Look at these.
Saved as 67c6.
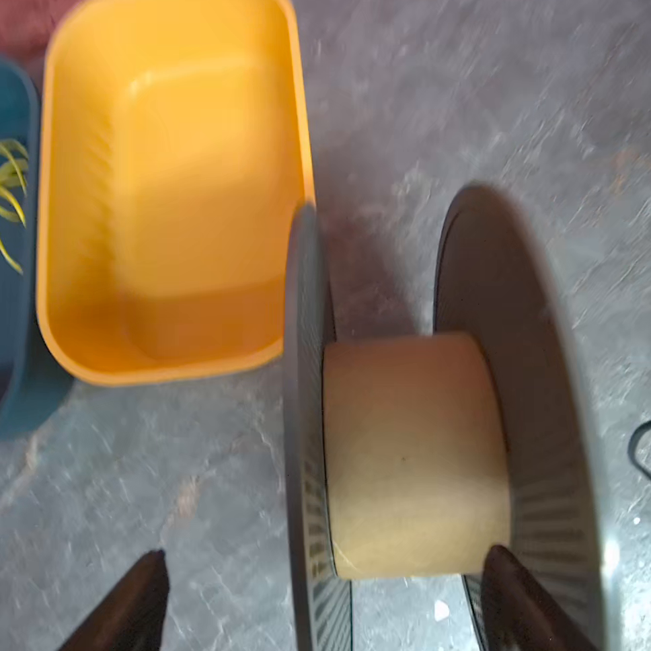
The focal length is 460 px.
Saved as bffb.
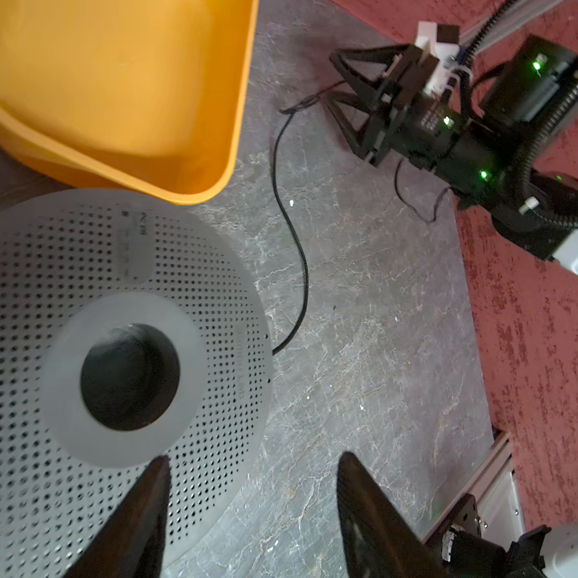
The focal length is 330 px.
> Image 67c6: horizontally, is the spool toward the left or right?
right
